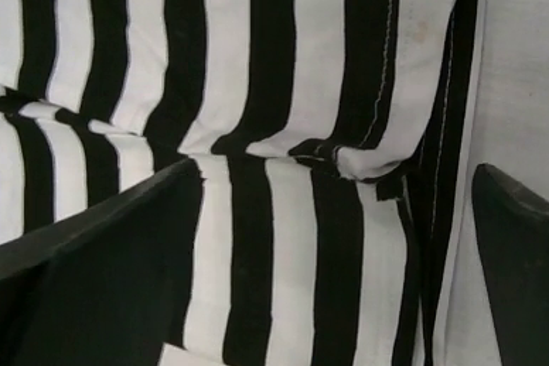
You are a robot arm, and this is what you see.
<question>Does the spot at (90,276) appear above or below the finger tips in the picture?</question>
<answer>Below</answer>
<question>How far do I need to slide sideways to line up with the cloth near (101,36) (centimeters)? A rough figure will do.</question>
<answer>Left: 10 centimeters</answer>
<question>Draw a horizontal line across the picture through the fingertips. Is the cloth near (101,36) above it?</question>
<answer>Yes</answer>
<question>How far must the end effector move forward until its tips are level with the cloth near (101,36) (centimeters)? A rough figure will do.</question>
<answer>9 centimeters</answer>
